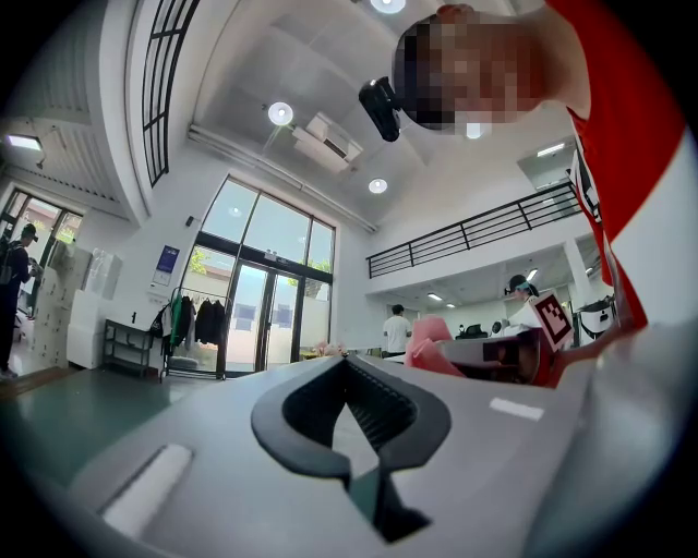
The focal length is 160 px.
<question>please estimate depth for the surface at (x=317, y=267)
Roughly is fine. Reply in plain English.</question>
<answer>Its depth is about 15 feet.</answer>
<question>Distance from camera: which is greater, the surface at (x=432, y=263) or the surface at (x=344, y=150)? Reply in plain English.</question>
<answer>The surface at (x=432, y=263), by depth.</answer>
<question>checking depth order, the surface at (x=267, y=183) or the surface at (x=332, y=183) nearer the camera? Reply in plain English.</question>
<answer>Pretty sure it's the surface at (x=267, y=183).</answer>
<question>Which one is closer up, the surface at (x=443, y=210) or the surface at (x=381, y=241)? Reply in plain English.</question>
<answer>Pretty sure it's the surface at (x=443, y=210).</answer>
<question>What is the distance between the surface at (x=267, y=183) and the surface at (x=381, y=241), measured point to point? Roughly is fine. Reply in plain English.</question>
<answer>The distance is about 13 feet.</answer>
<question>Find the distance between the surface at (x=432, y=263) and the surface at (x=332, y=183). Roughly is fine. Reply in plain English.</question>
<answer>13 feet or so.</answer>
